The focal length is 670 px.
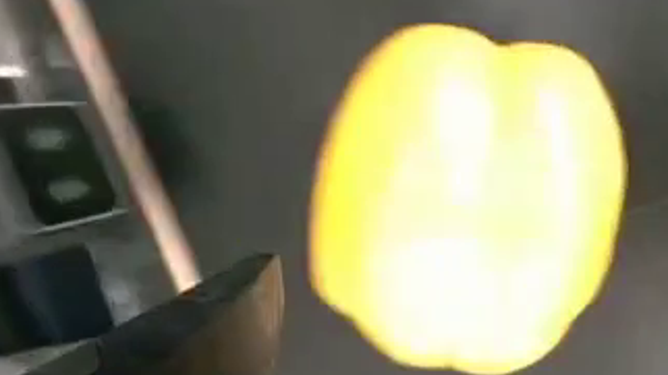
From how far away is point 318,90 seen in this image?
9.42 inches

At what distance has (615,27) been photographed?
0.194m

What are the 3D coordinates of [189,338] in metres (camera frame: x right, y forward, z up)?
(-0.016, 0.081, -0.017)

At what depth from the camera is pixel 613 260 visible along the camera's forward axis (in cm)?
20.2

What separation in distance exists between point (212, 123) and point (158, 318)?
7.01 inches

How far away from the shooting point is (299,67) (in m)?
0.242

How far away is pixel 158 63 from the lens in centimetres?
26.6

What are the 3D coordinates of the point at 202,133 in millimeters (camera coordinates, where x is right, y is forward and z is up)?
(-47, 262, 20)

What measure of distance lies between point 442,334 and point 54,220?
0.135 metres

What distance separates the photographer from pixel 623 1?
0.632 ft

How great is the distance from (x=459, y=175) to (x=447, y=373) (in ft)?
0.345

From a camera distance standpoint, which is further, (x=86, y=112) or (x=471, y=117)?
(x=86, y=112)

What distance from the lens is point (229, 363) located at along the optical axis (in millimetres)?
90

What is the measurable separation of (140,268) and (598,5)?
193 mm

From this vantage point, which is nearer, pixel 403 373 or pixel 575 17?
pixel 575 17

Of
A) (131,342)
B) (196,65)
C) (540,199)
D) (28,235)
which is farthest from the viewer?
(196,65)

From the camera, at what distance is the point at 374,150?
0.519ft

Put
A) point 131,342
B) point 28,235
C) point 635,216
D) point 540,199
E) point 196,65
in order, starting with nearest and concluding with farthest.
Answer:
point 131,342, point 540,199, point 635,216, point 28,235, point 196,65

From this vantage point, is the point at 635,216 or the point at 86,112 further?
the point at 86,112

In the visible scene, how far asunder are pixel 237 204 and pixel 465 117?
127 mm

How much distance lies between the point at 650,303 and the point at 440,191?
3.76 inches

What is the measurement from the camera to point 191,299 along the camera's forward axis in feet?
0.304

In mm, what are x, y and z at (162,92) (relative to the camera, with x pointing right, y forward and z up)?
(-62, 267, 36)
